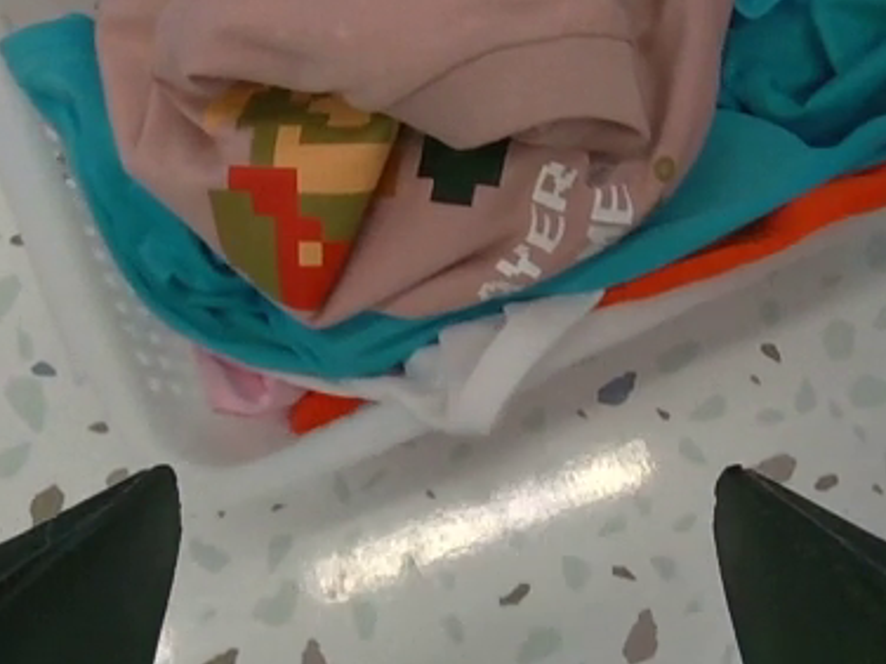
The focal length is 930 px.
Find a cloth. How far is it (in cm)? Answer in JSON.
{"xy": [536, 130], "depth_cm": 25.1}
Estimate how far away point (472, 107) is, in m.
0.244
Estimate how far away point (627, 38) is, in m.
0.246
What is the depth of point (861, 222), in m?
0.294
